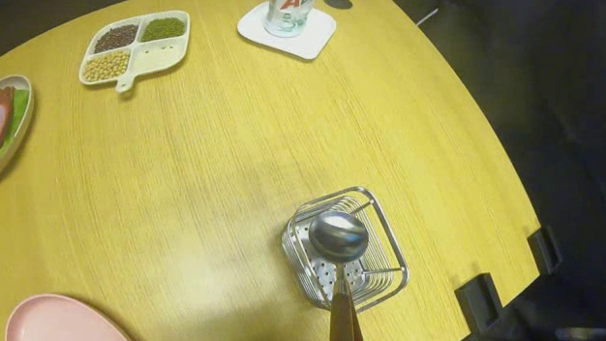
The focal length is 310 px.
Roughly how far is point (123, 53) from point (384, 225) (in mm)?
454

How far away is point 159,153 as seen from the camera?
1.131ft

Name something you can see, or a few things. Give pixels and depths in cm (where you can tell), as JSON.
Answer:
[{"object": "table", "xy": [223, 157], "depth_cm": 36.0}, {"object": "wire cutlery holder", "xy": [387, 273]}, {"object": "metal spoon", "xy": [339, 239]}]

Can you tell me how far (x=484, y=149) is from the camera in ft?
1.530

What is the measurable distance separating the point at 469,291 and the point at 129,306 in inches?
15.95

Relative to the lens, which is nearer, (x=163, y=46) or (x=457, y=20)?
(x=163, y=46)

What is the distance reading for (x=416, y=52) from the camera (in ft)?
1.797

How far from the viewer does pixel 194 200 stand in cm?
33.0

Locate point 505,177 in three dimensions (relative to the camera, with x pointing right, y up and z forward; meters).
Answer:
(0.340, -0.001, 0.450)

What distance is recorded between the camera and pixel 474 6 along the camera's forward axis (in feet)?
1.958

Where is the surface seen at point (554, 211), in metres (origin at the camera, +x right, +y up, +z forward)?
(0.665, -0.097, 0.628)

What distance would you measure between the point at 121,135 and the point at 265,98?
197 millimetres

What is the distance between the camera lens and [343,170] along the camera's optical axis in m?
0.386

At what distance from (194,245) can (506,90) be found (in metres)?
0.768

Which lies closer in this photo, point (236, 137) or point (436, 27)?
point (236, 137)

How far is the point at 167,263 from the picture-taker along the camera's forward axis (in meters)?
0.292

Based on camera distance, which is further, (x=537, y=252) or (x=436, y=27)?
(x=436, y=27)

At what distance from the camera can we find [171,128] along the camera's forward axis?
36.3 centimetres
